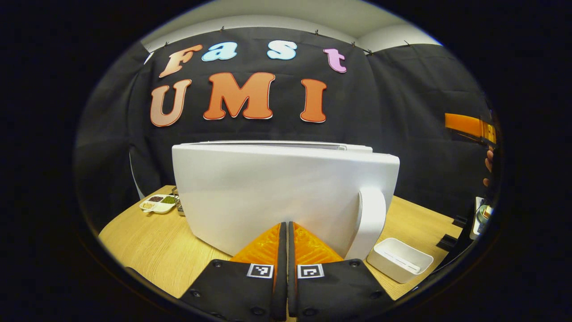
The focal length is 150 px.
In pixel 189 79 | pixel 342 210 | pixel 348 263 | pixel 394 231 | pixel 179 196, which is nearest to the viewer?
pixel 348 263

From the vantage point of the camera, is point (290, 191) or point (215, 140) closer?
point (290, 191)

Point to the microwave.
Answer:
(286, 145)

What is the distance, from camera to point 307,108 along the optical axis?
71.3cm

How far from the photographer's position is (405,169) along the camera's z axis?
72.9 centimetres

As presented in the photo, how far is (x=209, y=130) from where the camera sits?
2.191 ft

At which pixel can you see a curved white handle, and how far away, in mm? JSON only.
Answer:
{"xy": [373, 219], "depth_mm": 101}

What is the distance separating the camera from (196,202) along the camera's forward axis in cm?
20.4

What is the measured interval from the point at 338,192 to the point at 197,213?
0.791 ft

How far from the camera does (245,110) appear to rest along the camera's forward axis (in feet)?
2.23

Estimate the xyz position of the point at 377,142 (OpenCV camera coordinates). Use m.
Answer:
(0.562, -0.136, 0.737)

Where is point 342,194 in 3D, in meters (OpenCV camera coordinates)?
(0.055, 0.035, 0.129)

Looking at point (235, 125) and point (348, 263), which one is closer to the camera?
point (348, 263)

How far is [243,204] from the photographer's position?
16.5 cm

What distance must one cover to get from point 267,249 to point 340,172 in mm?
100

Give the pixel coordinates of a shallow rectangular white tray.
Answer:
(399, 260)

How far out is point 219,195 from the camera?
17.6 cm

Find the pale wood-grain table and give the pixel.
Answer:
(152,242)

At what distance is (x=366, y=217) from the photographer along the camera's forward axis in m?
0.10

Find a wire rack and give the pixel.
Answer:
[177, 203]

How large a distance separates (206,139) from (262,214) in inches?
26.94

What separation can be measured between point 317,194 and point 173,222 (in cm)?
45.5
